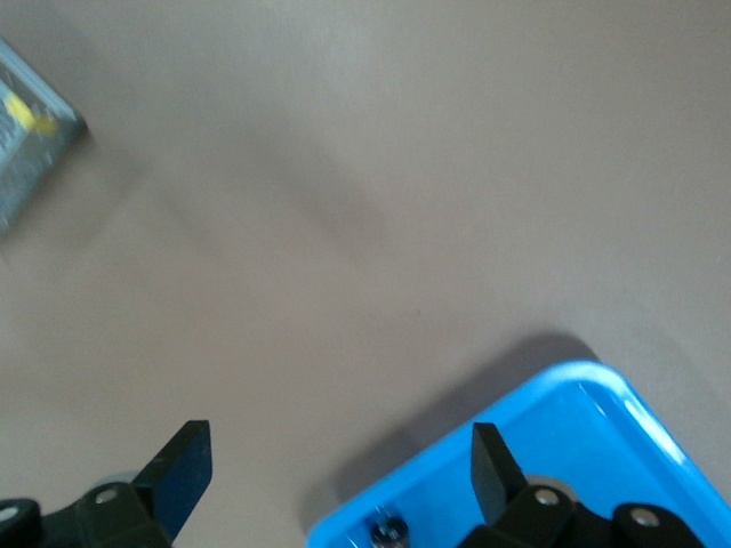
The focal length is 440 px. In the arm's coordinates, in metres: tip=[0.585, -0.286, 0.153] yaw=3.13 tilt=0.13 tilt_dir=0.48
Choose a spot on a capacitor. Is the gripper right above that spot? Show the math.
Capacitor: at (386, 531)
Spot straight below the gripper: (379, 332)
Error right in the image ≈ 0.005 m
Error up in the image ≈ -0.148 m
Image right, in the arm's axes = (cos(yaw), sin(yaw)) = (cos(3.13), sin(3.13)) = (-1.000, 0.012)
Image up, in the arm's axes = (-sin(yaw), cos(yaw)) = (-0.012, -1.000)
Move = error right * image right + error up * image up = 0.005 * (-1.000, 0.012) + (-0.148) * (-0.012, -1.000) = (-0.003, 0.148) m
Target = tip + move = (0.585, -0.286) + (-0.003, 0.148) = (0.582, -0.138) m
Distance to move = sqrt((-0.003)^2 + 0.148^2) = 0.148 m
Lined up (within 0.02 m)? 0.148 >= 0.02, so no
